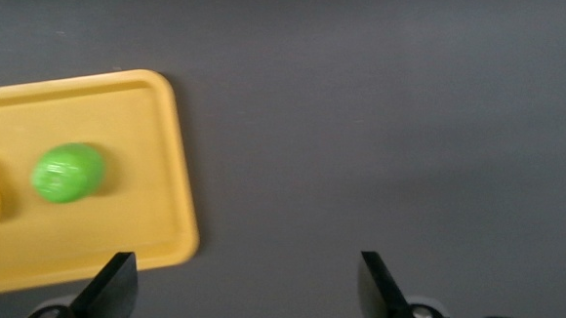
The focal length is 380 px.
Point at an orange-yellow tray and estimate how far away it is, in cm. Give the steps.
Location: (42, 243)
Opposite edges: (51, 81), (76, 279)
Size in pixels = √((76 − 51)² + (279 − 81)²) = 200 px
Actual size ≈ 26.2 cm
Distance = focal length × actual size / size in pixels = 380 × 26.2 / 200 = 49.8 cm
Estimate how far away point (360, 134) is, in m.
0.534
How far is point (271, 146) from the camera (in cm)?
52.3
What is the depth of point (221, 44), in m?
0.495
